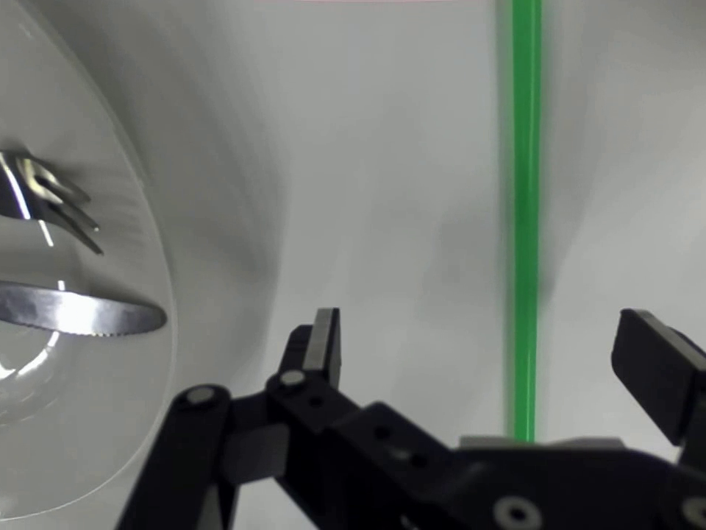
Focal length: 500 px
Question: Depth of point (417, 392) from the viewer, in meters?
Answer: 0.201 meters.

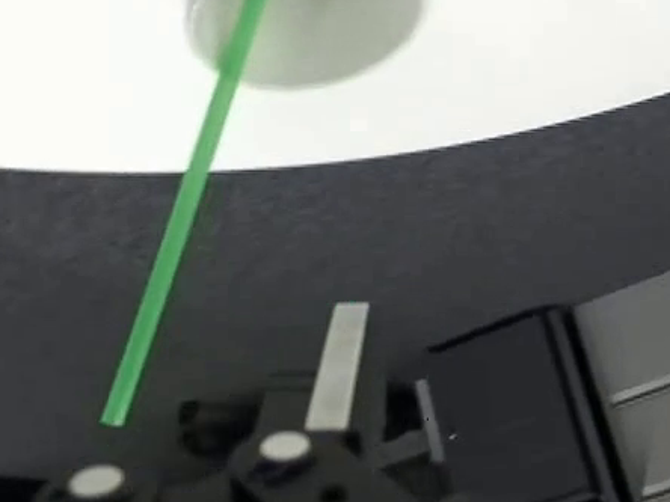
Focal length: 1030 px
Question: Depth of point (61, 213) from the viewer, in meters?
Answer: 2.251 meters.

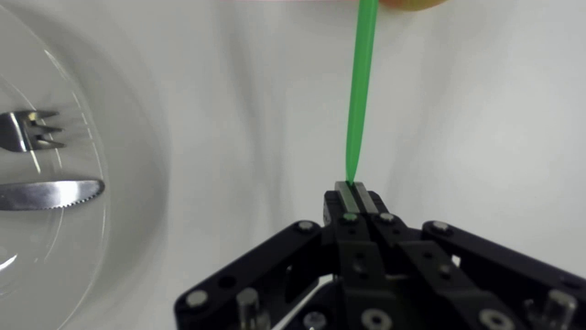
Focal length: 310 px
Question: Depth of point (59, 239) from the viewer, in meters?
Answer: 0.198 meters.

